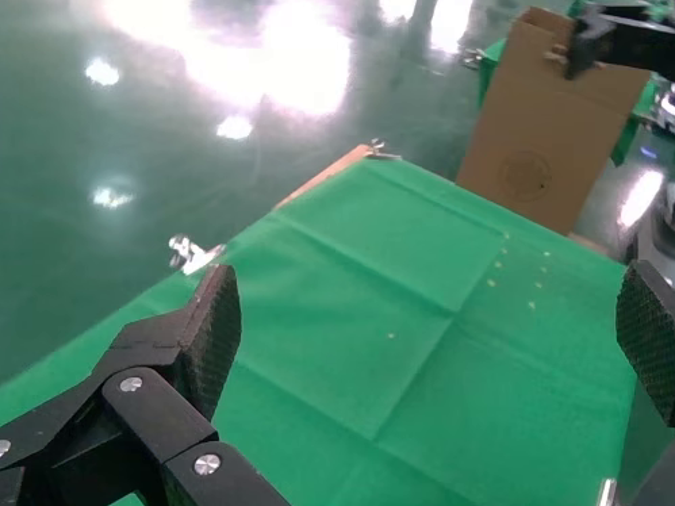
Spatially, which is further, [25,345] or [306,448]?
[25,345]

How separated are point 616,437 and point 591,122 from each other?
1.253 m

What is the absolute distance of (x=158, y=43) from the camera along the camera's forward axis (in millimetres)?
3409

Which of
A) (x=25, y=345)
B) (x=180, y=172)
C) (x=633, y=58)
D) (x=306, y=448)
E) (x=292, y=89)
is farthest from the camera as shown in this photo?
(x=292, y=89)

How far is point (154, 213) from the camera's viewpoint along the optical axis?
224.8 cm

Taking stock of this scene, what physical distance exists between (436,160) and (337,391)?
263.3cm

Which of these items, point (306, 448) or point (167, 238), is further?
point (167, 238)

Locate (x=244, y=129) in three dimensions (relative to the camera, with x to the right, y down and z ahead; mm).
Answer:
(-445, -602, 2910)

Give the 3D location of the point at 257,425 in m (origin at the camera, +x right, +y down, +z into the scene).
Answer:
(-0.085, 0.187, 0.647)

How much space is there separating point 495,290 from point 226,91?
255.8cm

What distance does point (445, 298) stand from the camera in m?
0.896

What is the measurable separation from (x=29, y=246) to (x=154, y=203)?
18.57 inches

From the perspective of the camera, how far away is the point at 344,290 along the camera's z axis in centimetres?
85.9

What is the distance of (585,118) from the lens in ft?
5.688

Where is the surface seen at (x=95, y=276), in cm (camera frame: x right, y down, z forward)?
(-75.7, 7.4, 192.8)

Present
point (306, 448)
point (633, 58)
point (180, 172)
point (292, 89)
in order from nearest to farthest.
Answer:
point (633, 58) → point (306, 448) → point (180, 172) → point (292, 89)

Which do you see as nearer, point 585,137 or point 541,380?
point 541,380

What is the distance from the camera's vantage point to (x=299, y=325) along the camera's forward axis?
784mm

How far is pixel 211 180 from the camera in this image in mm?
2511

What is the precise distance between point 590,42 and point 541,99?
5.229ft

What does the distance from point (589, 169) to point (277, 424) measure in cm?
151.1

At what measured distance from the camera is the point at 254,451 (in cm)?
62.0

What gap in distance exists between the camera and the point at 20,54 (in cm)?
293.4
